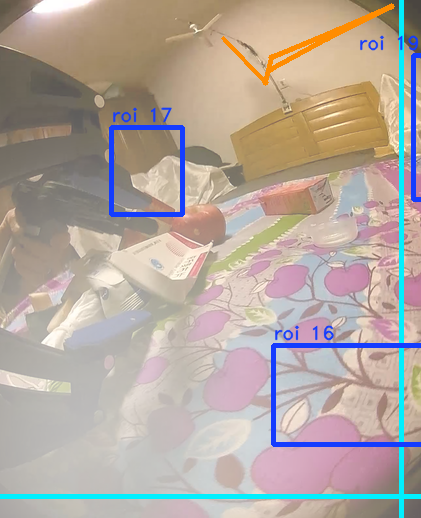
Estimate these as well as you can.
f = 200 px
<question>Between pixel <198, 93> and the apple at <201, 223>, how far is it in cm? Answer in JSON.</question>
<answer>{"estimate_cm": 229.2}</answer>
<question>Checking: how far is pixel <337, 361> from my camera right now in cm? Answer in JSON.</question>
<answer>{"estimate_cm": 4.0}</answer>
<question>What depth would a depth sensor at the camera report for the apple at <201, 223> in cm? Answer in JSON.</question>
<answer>{"estimate_cm": 23.5}</answer>
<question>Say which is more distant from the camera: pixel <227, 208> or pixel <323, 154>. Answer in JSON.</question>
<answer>{"estimate": "pixel <323, 154>"}</answer>
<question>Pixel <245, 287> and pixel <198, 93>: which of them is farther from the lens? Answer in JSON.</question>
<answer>{"estimate": "pixel <198, 93>"}</answer>
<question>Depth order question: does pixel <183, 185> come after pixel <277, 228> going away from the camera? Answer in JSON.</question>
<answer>{"estimate": true}</answer>
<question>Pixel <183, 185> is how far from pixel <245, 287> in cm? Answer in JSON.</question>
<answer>{"estimate_cm": 166.1}</answer>
